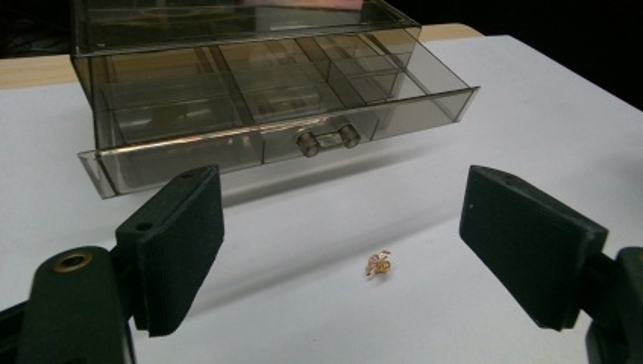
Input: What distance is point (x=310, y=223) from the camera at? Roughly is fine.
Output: 24 centimetres
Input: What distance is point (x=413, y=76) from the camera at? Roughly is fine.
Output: 26 centimetres
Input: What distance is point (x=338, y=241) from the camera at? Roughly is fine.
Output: 24 centimetres
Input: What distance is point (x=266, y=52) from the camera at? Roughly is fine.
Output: 22 centimetres
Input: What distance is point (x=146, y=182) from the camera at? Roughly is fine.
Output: 16 centimetres
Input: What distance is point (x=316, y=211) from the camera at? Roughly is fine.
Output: 25 centimetres
